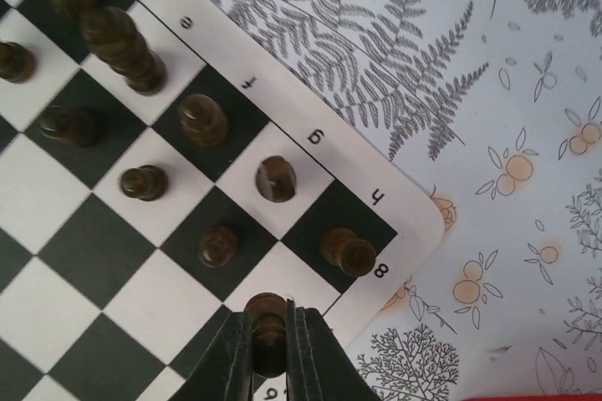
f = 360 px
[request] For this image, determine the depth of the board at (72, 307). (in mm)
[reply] about 154 mm
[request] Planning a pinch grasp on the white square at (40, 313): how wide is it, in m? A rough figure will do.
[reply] about 0.04 m
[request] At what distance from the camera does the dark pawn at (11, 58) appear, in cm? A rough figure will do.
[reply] about 14 cm
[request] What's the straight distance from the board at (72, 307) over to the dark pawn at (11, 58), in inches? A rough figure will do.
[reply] about 4 in
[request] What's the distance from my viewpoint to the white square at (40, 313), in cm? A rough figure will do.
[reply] about 15 cm
